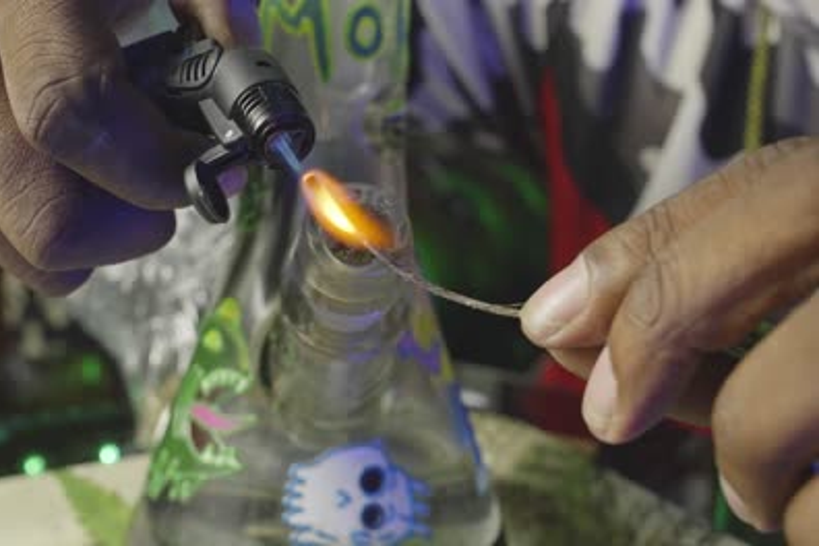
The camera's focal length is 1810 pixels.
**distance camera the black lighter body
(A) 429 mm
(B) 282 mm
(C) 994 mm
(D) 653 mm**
(A) 429 mm

